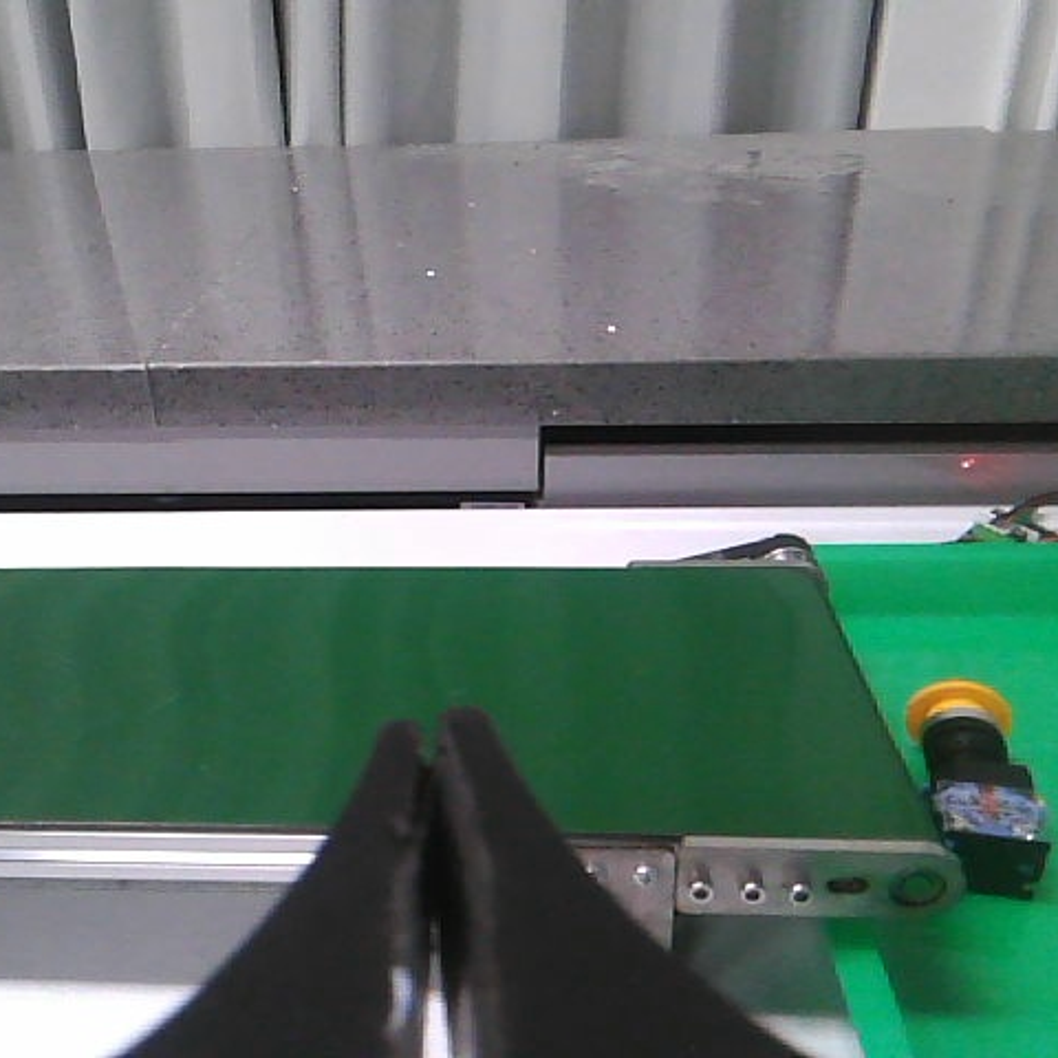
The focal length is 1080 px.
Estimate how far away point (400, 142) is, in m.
1.211
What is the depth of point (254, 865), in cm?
33.6
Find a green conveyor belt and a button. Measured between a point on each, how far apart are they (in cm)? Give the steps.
Green conveyor belt: pixel (276, 686), depth ≈ 39.2 cm
Button: pixel (973, 779), depth ≈ 38.7 cm
Gap across the image ≈ 25.0 cm
Depth gap = 39.2 - 38.7 = 0.5 cm
Total distance = √(gap across the image² + depth gap²) = √(25.0² + 0.5²) = 25.0 cm
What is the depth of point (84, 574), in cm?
46.1
